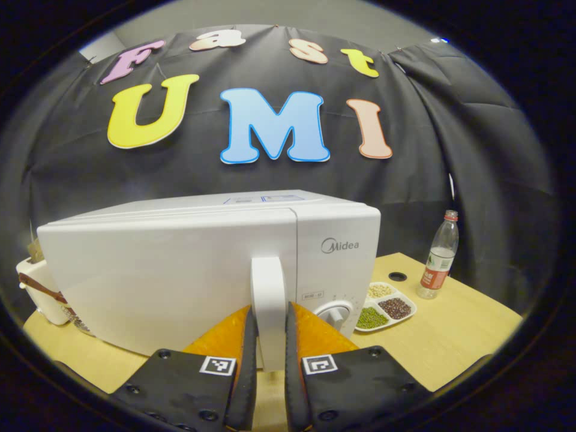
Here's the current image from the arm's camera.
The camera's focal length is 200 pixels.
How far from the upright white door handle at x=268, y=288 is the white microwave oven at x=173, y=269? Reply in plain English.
The distance of the white microwave oven at x=173, y=269 from the upright white door handle at x=268, y=288 is about 75 mm.
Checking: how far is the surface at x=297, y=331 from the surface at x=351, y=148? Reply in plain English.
The vector from the surface at x=297, y=331 to the surface at x=351, y=148 has a length of 694 mm.
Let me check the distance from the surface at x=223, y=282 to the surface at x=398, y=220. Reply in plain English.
A string stretched from the surface at x=223, y=282 to the surface at x=398, y=220 would measure 753 mm.
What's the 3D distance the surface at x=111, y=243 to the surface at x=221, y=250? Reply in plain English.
Straight-line distance, the surface at x=111, y=243 to the surface at x=221, y=250: 99 mm.
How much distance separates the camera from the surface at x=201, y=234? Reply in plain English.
From where the picture was taken, the surface at x=201, y=234 is about 122 mm away.
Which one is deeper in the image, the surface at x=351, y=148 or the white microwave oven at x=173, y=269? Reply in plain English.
Of the two, the white microwave oven at x=173, y=269 and the surface at x=351, y=148, the farther is the surface at x=351, y=148.
